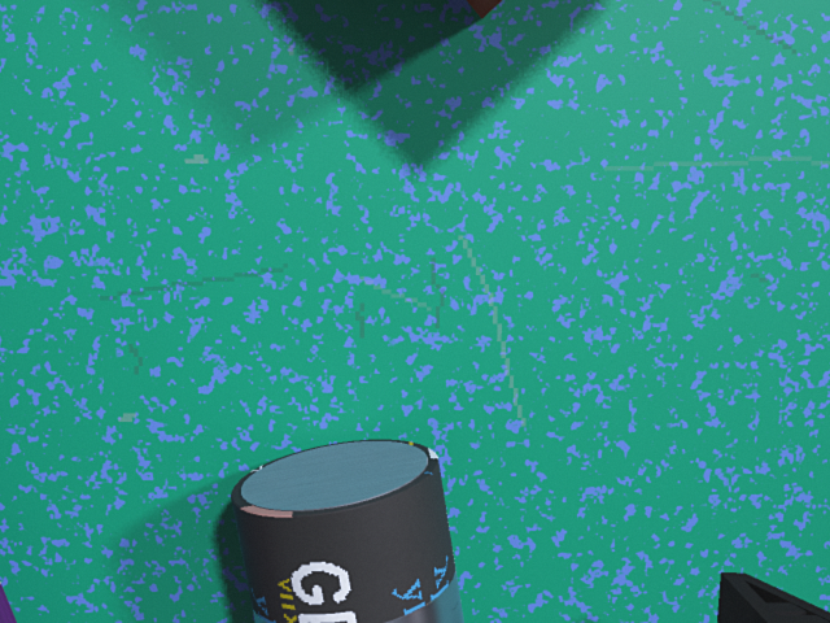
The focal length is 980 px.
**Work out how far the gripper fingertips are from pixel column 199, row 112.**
8.1 centimetres from the fingertips.

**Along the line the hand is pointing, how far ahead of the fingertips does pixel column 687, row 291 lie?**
I'd say 4.0 centimetres.

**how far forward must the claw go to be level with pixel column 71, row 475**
Still 3.9 centimetres.

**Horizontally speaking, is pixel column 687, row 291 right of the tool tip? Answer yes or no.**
Yes.

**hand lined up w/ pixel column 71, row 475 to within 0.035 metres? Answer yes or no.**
No.

